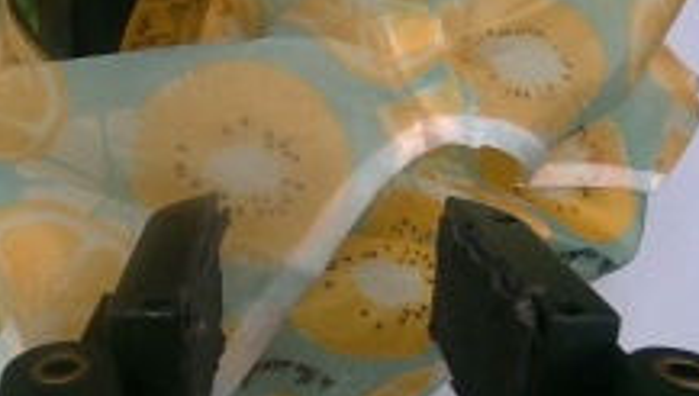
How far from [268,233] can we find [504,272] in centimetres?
7.1

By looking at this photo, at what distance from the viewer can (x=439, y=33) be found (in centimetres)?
17.8

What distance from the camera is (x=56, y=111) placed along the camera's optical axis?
0.14 m

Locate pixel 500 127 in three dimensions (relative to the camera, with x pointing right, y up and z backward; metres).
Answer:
(0.035, 0.016, -0.171)

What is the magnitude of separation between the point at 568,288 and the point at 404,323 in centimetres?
8.4

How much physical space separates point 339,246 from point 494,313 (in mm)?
72

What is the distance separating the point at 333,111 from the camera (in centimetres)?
15.8

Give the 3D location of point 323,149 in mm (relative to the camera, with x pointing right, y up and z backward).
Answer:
(-6, 11, -157)

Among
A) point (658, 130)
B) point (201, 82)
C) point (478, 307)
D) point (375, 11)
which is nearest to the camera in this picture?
point (478, 307)

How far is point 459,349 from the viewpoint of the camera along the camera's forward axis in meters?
0.10

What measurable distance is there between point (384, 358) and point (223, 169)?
60mm

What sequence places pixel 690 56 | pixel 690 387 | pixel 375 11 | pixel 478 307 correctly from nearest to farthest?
pixel 690 387
pixel 478 307
pixel 375 11
pixel 690 56

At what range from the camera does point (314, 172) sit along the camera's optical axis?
0.510 ft

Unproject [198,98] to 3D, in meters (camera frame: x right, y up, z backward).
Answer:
(-0.033, 0.021, -0.149)

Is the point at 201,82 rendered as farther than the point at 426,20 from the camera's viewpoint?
No

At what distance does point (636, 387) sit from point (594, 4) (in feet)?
0.47

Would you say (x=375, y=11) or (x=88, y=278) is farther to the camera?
(x=375, y=11)

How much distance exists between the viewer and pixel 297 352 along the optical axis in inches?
6.33

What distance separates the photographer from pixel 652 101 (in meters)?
0.23

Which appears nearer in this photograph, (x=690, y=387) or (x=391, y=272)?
(x=690, y=387)

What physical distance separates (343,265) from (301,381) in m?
0.03

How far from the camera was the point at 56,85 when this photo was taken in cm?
14.6

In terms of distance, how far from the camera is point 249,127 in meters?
0.15
